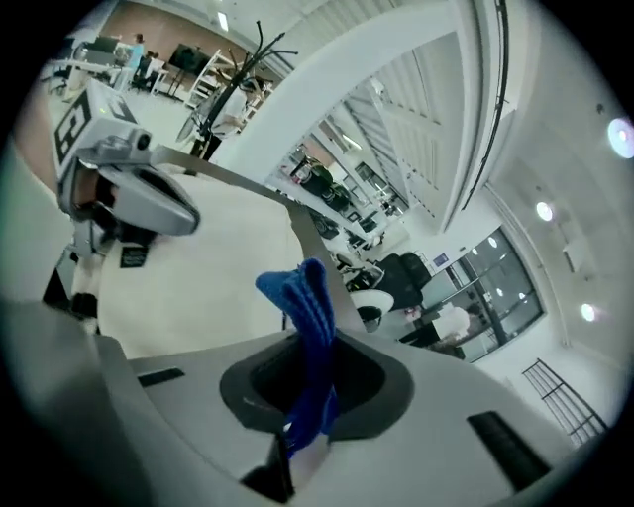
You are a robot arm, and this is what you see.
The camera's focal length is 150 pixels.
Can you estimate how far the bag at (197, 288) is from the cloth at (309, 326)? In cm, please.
They're about 13.9 centimeters apart.
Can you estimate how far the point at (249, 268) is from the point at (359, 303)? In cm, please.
They're about 83.6 centimeters apart.
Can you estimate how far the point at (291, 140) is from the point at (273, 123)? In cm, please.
They're about 12.7 centimeters apart.
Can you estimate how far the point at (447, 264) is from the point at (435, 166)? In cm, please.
They're about 318.7 centimeters apart.
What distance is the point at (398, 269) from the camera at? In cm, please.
Its depth is about 121.3 centimeters.
